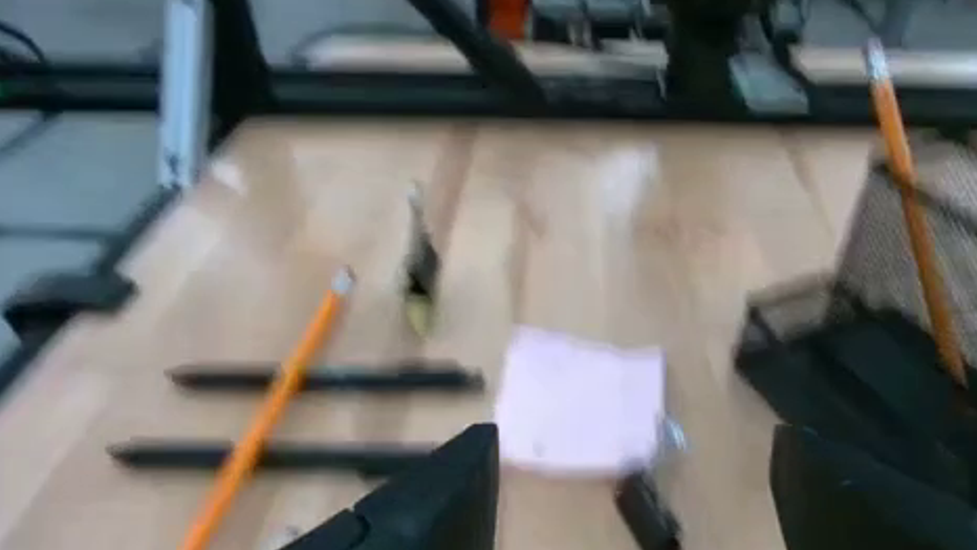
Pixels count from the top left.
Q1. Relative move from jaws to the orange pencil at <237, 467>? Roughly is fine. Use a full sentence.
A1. Relative to the gripper's fingertips, the orange pencil at <237, 467> is positioned 14 cm to the left, 9 cm down and 13 cm forward.

